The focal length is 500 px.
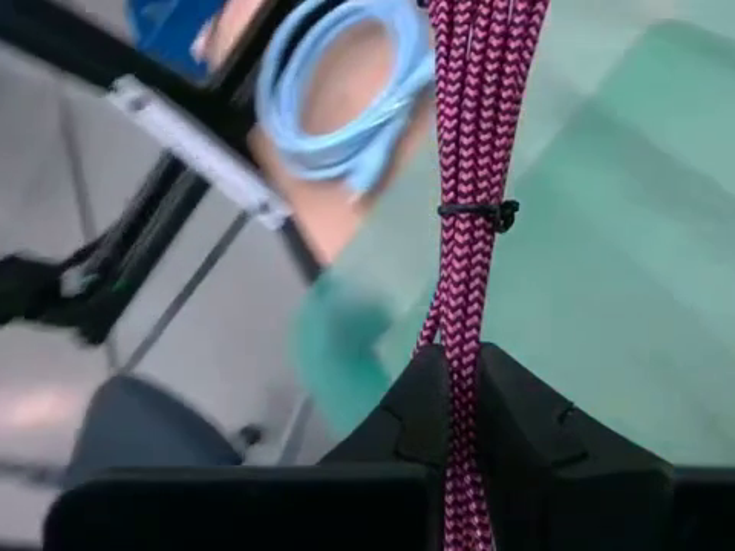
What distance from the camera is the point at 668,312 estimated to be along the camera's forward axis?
20.2 cm

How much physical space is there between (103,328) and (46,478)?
36.74 inches

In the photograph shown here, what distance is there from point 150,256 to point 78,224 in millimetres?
2653

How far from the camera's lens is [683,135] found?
0.212 m

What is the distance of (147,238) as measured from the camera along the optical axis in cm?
49.5

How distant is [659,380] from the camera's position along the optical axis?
0.199 metres

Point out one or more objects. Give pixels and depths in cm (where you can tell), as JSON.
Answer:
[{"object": "magenta braided cable", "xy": [473, 138]}, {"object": "green tray", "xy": [682, 276], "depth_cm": 20.1}]

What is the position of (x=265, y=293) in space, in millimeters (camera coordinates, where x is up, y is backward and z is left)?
(-61, -1746, 348)

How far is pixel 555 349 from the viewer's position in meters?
0.231

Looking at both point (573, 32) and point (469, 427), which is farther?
point (573, 32)

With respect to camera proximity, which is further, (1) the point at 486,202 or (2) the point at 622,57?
(2) the point at 622,57

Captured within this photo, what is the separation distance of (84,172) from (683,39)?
3198 millimetres

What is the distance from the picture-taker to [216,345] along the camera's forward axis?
6.098ft

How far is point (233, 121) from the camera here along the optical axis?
44.0 centimetres

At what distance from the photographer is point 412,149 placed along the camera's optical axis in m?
0.314

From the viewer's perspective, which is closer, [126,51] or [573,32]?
[573,32]

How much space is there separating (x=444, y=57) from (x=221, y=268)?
193.4 cm

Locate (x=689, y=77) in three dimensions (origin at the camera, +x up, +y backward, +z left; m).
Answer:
(0.092, -0.216, -0.149)
